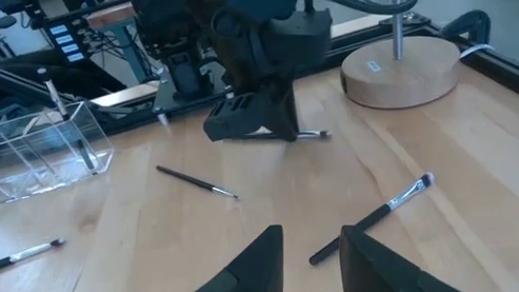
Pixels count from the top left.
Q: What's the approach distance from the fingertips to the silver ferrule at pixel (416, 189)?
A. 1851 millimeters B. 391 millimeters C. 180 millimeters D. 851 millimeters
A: C.
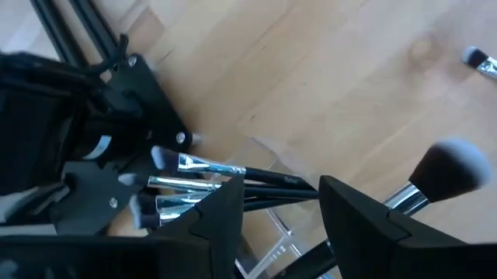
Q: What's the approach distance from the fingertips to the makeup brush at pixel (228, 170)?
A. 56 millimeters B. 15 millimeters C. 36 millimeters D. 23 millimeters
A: C.
